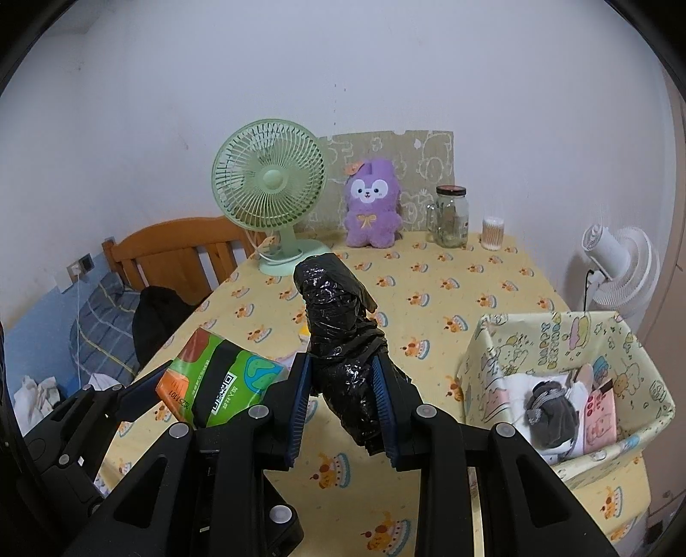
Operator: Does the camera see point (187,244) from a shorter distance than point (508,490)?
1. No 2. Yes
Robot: 1.
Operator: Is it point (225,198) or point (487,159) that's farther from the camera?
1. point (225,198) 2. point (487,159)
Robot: 2.
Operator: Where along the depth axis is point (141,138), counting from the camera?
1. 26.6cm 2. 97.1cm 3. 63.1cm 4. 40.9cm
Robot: 3.
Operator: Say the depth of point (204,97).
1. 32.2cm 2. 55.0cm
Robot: 2.
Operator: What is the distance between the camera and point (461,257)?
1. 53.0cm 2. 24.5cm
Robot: 1.
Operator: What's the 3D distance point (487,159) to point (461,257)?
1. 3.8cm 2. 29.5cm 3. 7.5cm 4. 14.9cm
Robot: 2.
